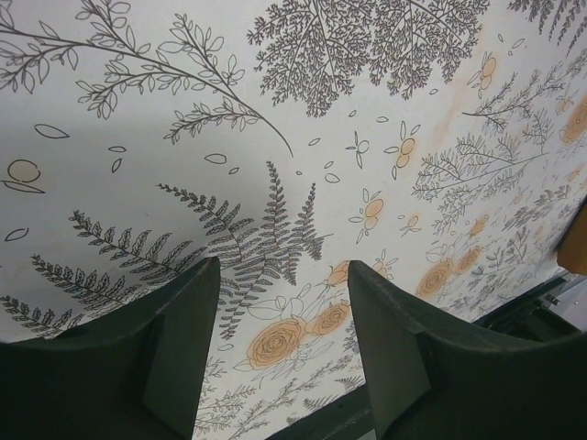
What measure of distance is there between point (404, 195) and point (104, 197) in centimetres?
15.5

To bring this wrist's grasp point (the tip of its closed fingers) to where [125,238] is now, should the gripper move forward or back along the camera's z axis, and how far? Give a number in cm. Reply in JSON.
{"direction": "back", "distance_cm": 2.0}

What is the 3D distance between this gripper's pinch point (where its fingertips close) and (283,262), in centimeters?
3.3

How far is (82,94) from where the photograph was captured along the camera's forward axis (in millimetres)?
100

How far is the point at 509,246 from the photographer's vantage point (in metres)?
0.34

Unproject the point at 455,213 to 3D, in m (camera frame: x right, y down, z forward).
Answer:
(0.118, -0.007, 0.250)

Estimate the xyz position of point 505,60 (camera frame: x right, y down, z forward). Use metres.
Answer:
(0.118, -0.088, 0.191)

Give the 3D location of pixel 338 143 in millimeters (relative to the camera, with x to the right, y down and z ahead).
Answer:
(23, -35, 160)

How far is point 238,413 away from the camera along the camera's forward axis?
0.24 m

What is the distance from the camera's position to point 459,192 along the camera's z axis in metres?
0.24

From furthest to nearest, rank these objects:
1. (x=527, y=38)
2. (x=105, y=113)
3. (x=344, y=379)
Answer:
(x=344, y=379), (x=527, y=38), (x=105, y=113)

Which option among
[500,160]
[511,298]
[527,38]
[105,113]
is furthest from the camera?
[511,298]

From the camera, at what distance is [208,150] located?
129 millimetres

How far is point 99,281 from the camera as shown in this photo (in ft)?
0.44

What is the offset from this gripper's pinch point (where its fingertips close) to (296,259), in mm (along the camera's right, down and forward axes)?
(7, 1, 37)

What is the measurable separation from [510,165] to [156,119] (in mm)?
248

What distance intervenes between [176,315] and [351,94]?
0.11 metres

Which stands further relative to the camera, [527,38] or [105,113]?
[527,38]

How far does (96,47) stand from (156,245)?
0.07 metres

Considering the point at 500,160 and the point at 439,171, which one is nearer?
the point at 439,171

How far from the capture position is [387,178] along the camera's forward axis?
0.625 ft

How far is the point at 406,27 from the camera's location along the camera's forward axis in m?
0.15

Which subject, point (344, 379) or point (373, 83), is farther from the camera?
point (344, 379)

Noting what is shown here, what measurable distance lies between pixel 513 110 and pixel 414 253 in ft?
0.36

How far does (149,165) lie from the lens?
12.0 cm

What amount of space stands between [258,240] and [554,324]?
473 mm

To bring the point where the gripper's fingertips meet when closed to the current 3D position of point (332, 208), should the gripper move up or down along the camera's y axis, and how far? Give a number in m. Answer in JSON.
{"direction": "up", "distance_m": 0.025}
